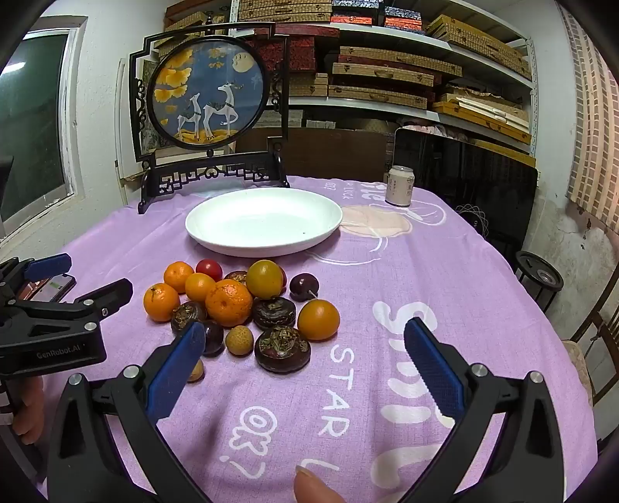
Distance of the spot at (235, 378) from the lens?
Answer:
Around 167 mm
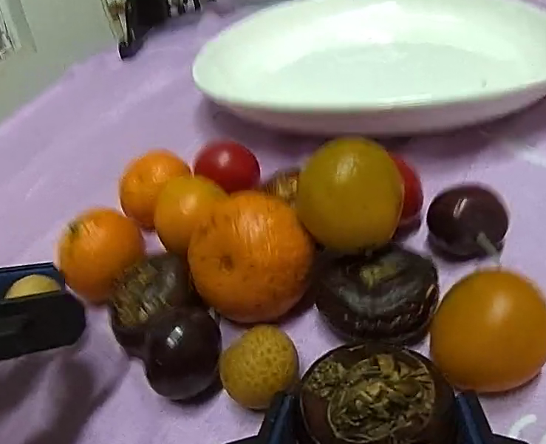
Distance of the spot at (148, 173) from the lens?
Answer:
Around 213 mm
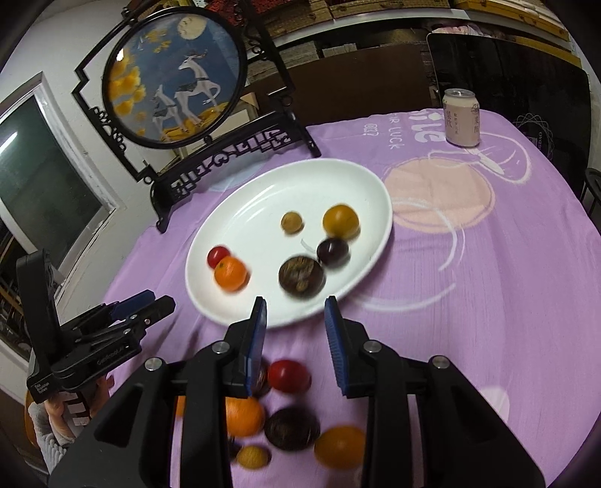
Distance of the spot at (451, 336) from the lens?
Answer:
Around 142 mm
